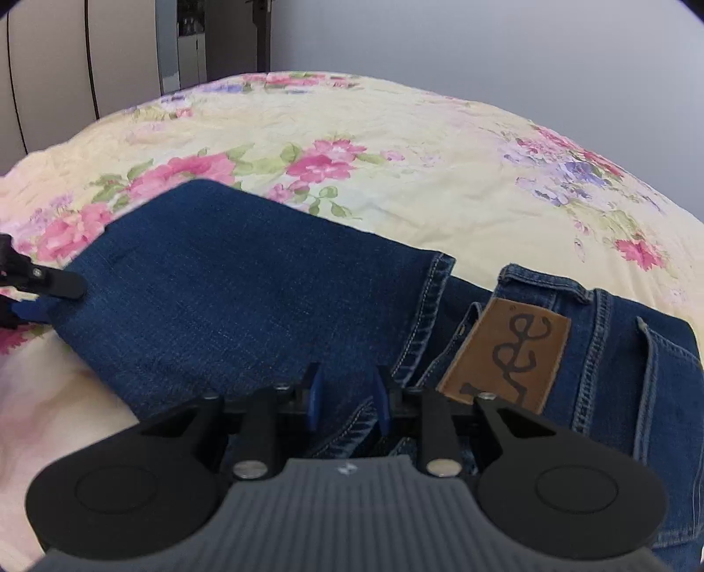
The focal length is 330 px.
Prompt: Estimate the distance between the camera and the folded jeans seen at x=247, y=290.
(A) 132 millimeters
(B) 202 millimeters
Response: (B) 202 millimeters

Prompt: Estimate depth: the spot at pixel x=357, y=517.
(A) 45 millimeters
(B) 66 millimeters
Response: (A) 45 millimeters

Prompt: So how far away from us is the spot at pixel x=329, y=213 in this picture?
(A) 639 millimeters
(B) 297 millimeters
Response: (B) 297 millimeters

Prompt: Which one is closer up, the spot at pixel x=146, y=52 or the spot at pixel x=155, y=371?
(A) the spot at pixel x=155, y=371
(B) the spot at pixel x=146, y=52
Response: (A) the spot at pixel x=155, y=371

